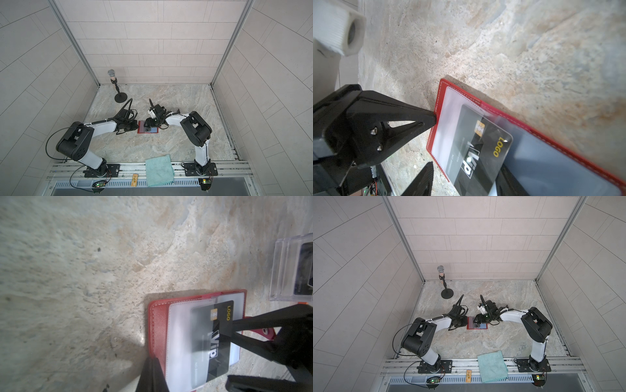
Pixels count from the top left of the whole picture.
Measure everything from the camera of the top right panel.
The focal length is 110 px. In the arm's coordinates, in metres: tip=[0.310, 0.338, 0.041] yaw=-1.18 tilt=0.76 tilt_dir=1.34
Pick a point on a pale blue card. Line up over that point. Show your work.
Pale blue card: at (550, 161)
Going straight down, the gripper lands at: (471, 161)
Error right in the image ≈ 0.059 m
Error up in the image ≈ 0.016 m
Image right, in the arm's axes = (cos(yaw), sin(yaw)) = (cos(-1.18), sin(-1.18)) = (0.381, -0.925)
Image up, in the arm's axes = (-sin(yaw), cos(yaw)) = (0.925, 0.381)
Move = error right · image right + error up · image up = 0.059 · (0.381, -0.925) + 0.016 · (0.925, 0.381) = (0.037, -0.048) m
Goal = tip + move = (0.310, 0.338) + (0.037, -0.048) = (0.347, 0.290) m
Distance to move = √(0.037² + (-0.048)²) = 0.061 m
Already lined up (within 0.02 m)? 0.061 ≥ 0.02, so no
